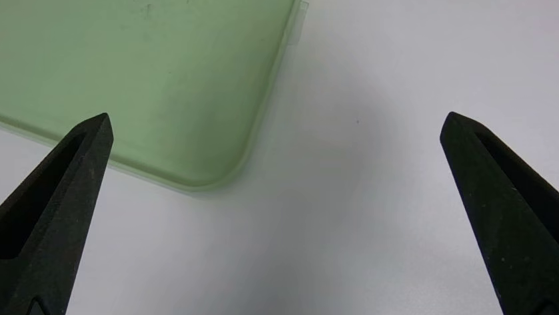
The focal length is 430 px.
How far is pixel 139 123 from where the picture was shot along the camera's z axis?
286 mm

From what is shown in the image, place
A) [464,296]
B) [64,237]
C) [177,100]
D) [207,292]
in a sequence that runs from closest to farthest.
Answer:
[64,237] < [464,296] < [207,292] < [177,100]

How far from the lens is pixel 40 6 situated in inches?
12.43

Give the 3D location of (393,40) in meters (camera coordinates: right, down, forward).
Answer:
(0.070, -0.072, 0.273)

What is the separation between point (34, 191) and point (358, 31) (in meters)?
0.233

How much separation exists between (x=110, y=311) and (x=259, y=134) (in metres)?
0.148

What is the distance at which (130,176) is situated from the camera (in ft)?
0.928

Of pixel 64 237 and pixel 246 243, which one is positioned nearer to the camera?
pixel 64 237

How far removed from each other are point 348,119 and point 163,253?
5.62 inches

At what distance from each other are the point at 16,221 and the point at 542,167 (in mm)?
256

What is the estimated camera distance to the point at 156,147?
0.924ft

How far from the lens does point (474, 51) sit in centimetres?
26.5

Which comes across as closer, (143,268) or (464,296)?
(464,296)

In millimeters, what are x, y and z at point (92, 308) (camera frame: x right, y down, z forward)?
(-121, 98, 271)

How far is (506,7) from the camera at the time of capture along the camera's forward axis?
0.266m

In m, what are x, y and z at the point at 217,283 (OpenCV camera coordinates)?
(-0.038, 0.077, 0.262)

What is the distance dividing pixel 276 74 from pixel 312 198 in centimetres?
8.3

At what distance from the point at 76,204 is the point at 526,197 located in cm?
9.2

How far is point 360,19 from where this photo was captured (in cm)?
27.8

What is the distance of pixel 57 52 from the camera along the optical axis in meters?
0.306

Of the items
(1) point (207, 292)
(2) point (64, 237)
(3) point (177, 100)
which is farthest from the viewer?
(3) point (177, 100)

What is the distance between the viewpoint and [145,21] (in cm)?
29.9

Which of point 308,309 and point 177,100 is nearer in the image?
point 308,309
